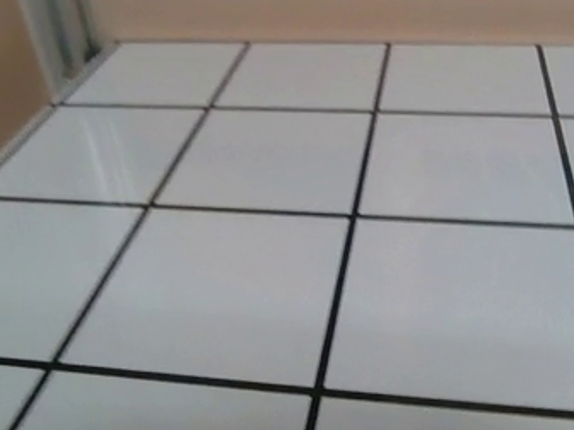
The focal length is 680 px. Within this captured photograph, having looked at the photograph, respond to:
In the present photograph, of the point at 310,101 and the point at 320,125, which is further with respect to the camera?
the point at 310,101

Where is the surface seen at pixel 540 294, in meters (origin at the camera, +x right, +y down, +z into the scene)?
(0.099, 0.031, 0.258)

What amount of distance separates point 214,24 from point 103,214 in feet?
0.815

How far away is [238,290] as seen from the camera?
0.278 metres

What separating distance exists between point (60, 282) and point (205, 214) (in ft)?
0.234

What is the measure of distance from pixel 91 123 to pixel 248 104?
9.4 cm

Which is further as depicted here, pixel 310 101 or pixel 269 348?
pixel 310 101

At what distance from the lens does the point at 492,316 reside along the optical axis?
0.252 metres

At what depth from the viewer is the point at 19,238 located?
0.321m

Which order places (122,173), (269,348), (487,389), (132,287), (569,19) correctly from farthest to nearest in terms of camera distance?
(569,19)
(122,173)
(132,287)
(269,348)
(487,389)

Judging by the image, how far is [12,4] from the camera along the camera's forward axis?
0.498 meters

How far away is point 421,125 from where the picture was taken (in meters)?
0.371

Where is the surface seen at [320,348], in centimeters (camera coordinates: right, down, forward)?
(1.2, 4.9, 24.7)

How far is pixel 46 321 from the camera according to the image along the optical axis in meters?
0.274

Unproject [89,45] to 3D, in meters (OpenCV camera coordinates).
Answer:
(-0.157, -0.136, 0.546)

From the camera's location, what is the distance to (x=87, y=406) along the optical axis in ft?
0.779

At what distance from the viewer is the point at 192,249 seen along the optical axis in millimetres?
302

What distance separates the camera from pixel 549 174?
1.056ft

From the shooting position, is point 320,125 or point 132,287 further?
point 320,125

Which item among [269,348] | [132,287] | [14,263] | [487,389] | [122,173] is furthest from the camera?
[122,173]

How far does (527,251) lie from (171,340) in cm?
14.9

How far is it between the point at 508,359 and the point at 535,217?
87mm

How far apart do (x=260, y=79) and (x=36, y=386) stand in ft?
0.826
